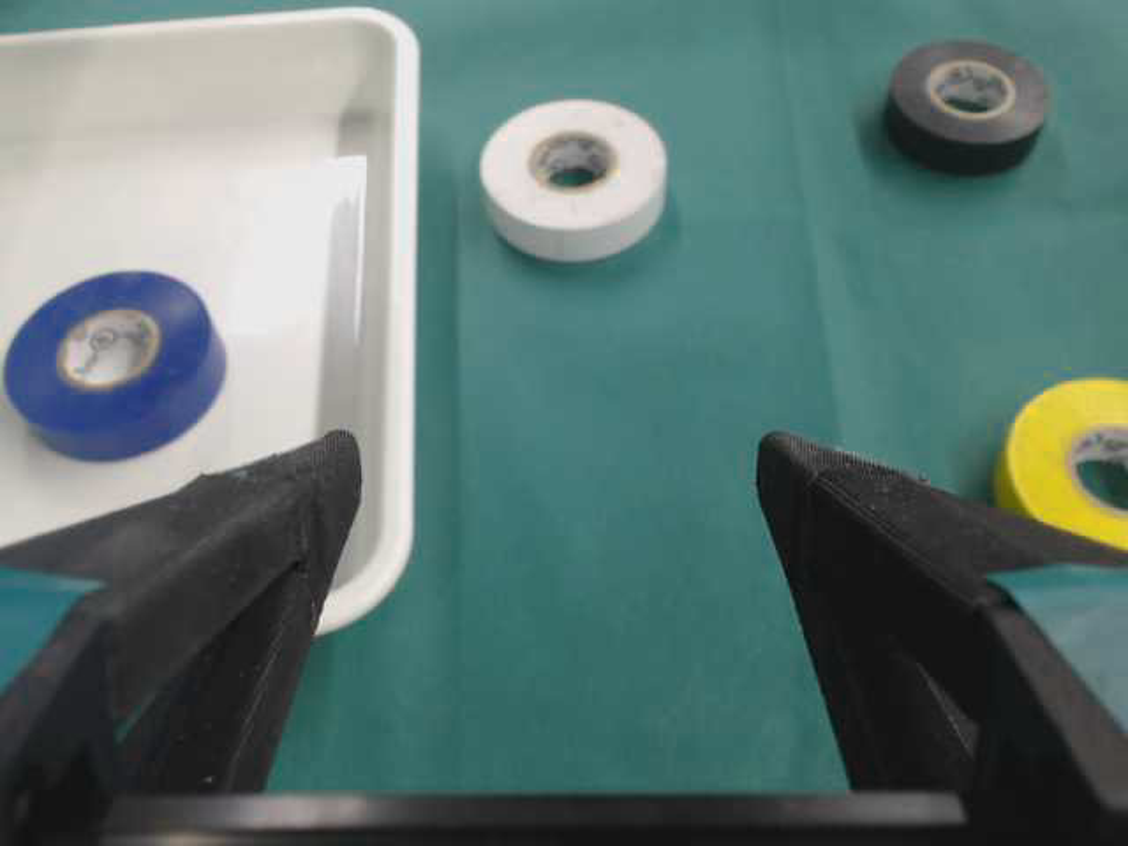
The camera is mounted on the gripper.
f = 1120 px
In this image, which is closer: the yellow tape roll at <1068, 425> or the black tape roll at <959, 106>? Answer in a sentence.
The yellow tape roll is the nearer one.
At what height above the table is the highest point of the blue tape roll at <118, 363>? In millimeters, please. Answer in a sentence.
It reaches 25 mm.
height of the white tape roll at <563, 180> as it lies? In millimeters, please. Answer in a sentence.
It stands 18 mm high.
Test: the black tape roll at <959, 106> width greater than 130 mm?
nope
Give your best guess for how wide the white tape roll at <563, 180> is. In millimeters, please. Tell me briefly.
The white tape roll at <563, 180>: about 74 mm.
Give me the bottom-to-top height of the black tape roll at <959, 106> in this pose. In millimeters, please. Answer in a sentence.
It stands 18 mm high.
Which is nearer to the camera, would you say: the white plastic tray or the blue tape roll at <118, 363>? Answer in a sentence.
The blue tape roll is closer.
